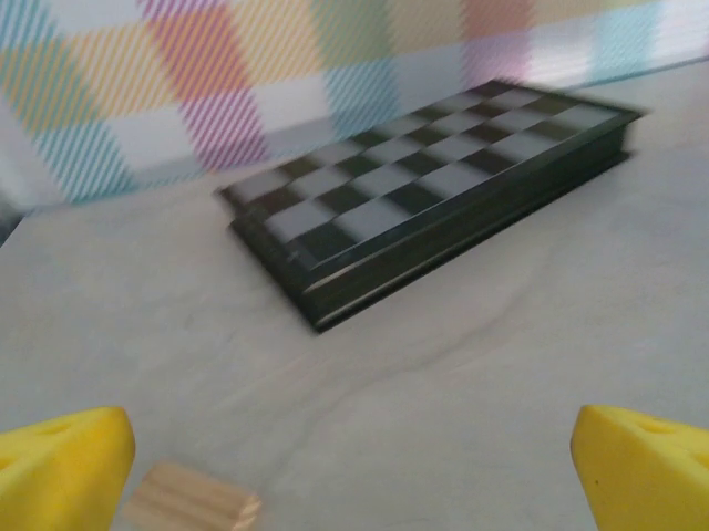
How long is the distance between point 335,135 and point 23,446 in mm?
534

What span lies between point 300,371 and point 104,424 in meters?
0.19

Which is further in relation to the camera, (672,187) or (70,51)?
(70,51)

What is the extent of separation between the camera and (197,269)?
0.38 metres

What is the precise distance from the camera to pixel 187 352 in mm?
302

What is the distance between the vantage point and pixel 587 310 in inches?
10.88

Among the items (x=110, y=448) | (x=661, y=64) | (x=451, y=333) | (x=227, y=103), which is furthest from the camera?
(x=661, y=64)

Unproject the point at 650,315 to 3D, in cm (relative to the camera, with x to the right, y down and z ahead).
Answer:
(18.7, 3.0, 26.6)

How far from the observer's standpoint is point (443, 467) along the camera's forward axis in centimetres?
21.4

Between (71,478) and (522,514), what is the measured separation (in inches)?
7.37

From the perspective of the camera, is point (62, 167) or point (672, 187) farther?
point (62, 167)

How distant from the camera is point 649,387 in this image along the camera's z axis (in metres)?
0.23

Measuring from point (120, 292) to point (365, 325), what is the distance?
0.720ft

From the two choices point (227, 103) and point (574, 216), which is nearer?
point (574, 216)

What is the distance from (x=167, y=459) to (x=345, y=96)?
0.45m

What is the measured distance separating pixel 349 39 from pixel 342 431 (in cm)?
44.5

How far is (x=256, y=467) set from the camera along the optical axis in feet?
0.75

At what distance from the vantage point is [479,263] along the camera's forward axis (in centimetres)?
32.7

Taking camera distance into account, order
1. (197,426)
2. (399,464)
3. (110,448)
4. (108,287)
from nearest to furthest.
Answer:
(110,448)
(399,464)
(197,426)
(108,287)

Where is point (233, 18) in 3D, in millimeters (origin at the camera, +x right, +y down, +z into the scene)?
(-126, -273, 473)

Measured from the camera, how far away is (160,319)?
334 millimetres

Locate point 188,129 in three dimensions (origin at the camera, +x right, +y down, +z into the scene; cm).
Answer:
(-19.6, -16.9, 53.2)

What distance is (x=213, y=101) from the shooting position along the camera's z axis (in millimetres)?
518
